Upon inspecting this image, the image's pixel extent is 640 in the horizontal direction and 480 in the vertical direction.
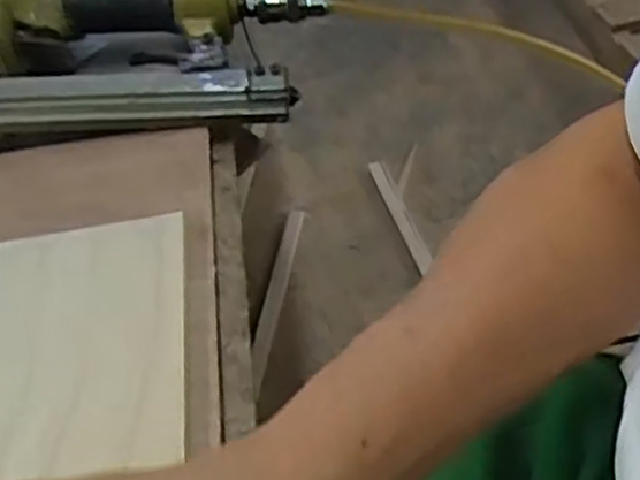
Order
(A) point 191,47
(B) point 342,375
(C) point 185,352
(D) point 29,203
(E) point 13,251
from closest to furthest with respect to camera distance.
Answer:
1. (B) point 342,375
2. (C) point 185,352
3. (E) point 13,251
4. (D) point 29,203
5. (A) point 191,47

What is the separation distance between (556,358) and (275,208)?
1180mm

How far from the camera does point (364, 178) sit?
1.640 m

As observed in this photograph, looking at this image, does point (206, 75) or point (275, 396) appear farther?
point (275, 396)

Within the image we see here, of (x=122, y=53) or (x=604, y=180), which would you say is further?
(x=122, y=53)

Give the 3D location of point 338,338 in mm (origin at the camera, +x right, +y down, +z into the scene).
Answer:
(30, 154, 1299)

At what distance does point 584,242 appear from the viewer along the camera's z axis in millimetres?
301

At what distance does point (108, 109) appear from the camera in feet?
1.732

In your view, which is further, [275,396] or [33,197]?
[275,396]

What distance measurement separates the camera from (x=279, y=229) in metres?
1.479

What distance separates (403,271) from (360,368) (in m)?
1.112

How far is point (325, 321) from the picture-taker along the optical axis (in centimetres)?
132.4

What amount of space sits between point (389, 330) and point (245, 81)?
288mm

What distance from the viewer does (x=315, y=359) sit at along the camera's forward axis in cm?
127.1

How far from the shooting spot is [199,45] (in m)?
0.557

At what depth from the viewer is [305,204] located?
4.863 ft

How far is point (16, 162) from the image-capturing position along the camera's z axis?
522 mm

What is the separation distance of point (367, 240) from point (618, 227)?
1.102 m

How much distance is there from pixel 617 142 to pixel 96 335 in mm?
256

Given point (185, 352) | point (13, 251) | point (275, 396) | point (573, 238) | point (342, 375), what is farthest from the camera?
point (275, 396)

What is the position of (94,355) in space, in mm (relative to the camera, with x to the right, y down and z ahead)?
(-107, 55, 406)

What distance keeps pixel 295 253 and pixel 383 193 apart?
7.78 inches

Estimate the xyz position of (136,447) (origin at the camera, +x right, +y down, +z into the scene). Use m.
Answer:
(-0.082, 0.092, 0.378)
